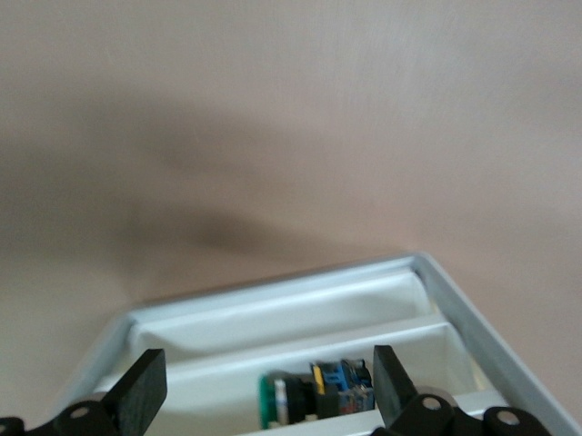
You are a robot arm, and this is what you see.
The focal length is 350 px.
[INFO] the white divided drawer tray @ [300, 313] offset from fingertips along pointing direction (centimeters): 14.0
[INFO] the green-capped button @ [287, 401] offset from fingertips (centimeters; positive means right and down and forward): 0.6, 5.7, 5.5
[INFO] TCP lateral offset to the white divided drawer tray @ [300, 313] (centimeters; count right as positive): 1.6
